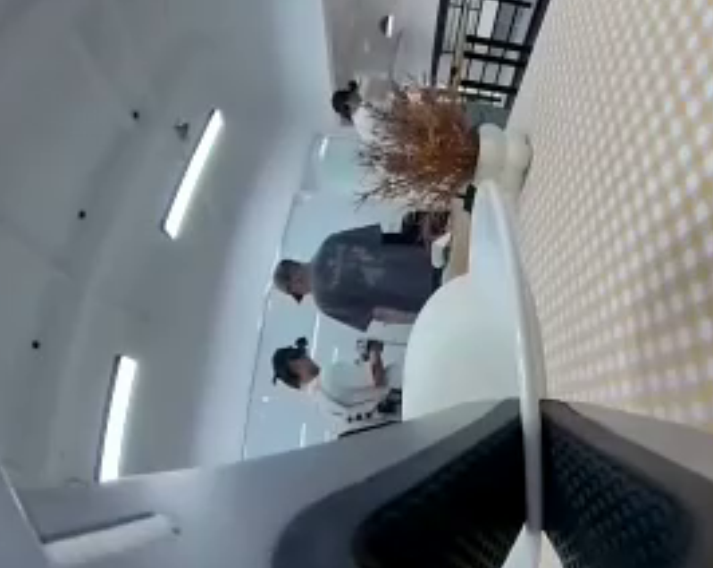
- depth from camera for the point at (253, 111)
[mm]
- About 5024 mm.
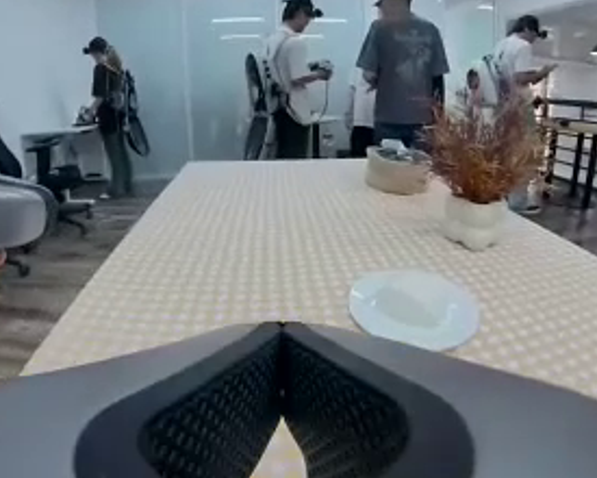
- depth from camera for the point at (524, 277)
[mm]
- About 437 mm.
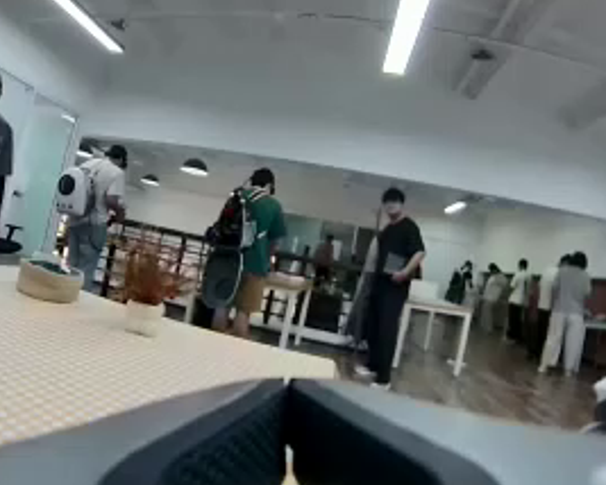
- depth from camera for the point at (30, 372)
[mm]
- About 437 mm.
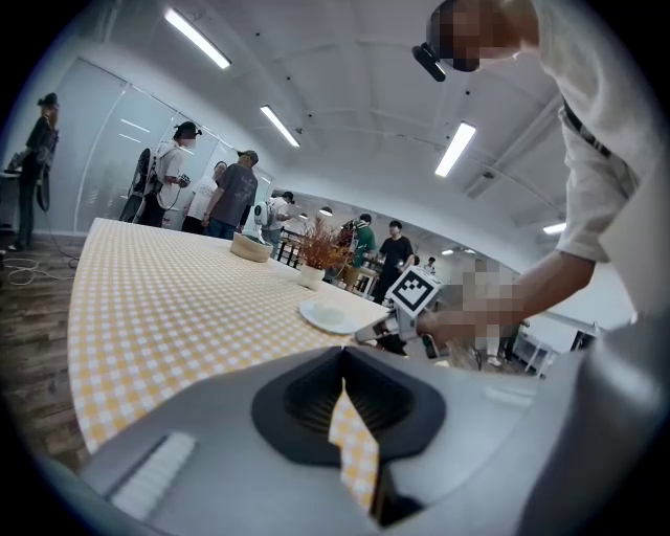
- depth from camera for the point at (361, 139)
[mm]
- About 3084 mm.
